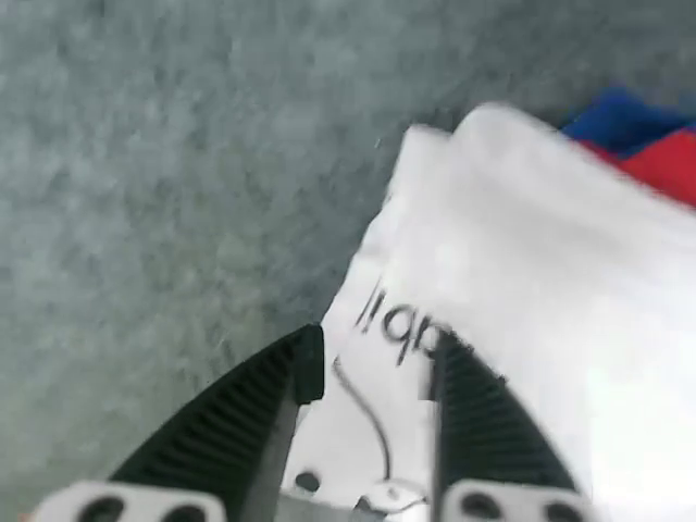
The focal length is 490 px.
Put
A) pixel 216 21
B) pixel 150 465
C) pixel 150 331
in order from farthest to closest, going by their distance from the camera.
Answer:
pixel 150 331 > pixel 216 21 > pixel 150 465

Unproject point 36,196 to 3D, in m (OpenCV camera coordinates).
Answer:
(-0.115, -0.023, 0.185)

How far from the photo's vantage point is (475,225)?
176 millimetres

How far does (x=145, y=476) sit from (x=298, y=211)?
12.2 centimetres

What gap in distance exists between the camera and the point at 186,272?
198mm

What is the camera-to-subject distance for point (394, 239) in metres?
0.182

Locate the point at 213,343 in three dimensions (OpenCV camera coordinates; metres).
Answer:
(-0.056, 0.037, 0.212)

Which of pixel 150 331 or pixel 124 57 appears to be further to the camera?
pixel 150 331

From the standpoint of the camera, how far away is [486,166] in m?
0.171

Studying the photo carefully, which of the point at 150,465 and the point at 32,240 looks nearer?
the point at 150,465

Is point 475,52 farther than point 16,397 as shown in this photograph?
No

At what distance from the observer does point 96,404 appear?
0.744 ft

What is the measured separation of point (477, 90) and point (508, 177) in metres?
0.032

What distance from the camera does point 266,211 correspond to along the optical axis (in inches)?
7.41

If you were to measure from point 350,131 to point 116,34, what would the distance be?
8.3 cm

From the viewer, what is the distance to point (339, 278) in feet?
0.653

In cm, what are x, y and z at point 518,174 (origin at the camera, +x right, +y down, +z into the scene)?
(6.0, -2.9, 17.0)

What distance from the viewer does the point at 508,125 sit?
0.545 feet

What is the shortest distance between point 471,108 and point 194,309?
134 mm

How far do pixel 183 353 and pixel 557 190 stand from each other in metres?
0.163

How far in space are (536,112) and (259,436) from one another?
5.64 inches

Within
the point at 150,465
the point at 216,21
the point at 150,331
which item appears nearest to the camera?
the point at 150,465

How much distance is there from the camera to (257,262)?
197mm
